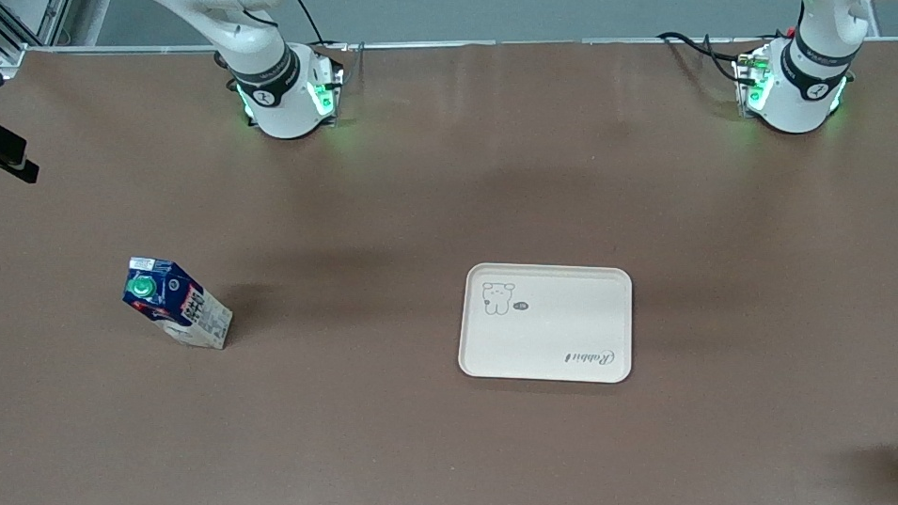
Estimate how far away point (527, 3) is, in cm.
245.5
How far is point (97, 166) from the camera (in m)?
1.271
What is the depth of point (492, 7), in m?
2.445
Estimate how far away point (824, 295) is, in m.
1.144
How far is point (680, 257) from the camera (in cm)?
117.1
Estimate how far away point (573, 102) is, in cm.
128.6
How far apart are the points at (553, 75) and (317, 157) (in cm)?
52.3
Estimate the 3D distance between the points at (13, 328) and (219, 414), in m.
0.442
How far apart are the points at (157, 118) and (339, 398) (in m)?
0.760
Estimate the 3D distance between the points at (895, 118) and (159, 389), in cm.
152.4
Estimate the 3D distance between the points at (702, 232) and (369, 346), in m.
0.664
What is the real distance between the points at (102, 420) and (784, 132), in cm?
139.2
